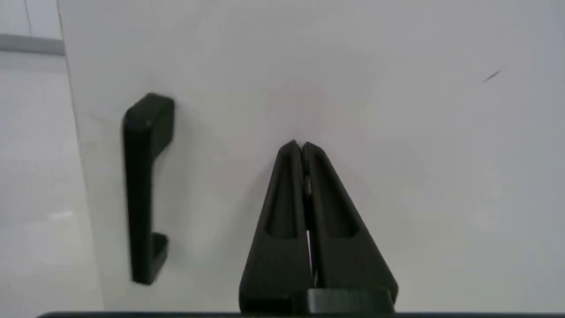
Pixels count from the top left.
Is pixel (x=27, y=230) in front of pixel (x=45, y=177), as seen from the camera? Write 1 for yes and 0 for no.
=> 1
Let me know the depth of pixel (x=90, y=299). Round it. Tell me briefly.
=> About 65 centimeters from the camera.
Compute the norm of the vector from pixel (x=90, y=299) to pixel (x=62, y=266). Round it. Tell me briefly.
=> ~14 centimeters
